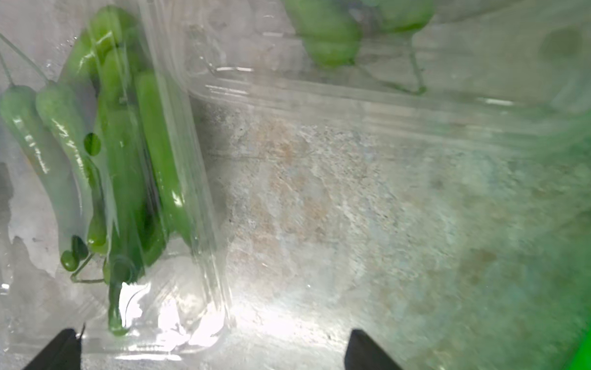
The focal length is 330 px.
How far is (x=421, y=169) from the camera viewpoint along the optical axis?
176 millimetres

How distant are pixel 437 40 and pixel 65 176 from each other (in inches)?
7.77

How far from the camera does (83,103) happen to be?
5.93 inches

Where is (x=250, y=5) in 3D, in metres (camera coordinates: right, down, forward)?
(-0.025, -0.089, 0.167)

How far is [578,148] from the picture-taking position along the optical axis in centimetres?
16.9

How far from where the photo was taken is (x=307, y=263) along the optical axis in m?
0.191

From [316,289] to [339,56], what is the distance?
116mm

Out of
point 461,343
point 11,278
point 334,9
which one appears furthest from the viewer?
point 11,278

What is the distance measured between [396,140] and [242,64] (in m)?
0.086

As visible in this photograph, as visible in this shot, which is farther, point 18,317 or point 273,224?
point 18,317

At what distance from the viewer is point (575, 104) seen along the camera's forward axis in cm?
16.6

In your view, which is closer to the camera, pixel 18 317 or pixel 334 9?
pixel 334 9

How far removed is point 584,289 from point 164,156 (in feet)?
0.646

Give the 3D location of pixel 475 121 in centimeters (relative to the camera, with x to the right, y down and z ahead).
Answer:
(7.9, -2.8, 17.0)

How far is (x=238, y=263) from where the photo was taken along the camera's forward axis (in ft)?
0.639

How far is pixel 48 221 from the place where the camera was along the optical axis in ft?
0.671

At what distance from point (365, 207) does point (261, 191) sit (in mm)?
54

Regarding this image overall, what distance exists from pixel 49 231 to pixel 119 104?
0.414ft

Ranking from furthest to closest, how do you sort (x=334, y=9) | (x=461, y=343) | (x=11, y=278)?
1. (x=11, y=278)
2. (x=461, y=343)
3. (x=334, y=9)

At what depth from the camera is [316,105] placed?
0.174 m

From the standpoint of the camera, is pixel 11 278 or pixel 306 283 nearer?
pixel 306 283

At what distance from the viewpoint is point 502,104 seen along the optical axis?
0.550ft

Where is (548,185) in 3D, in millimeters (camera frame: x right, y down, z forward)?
(107, -1, 173)
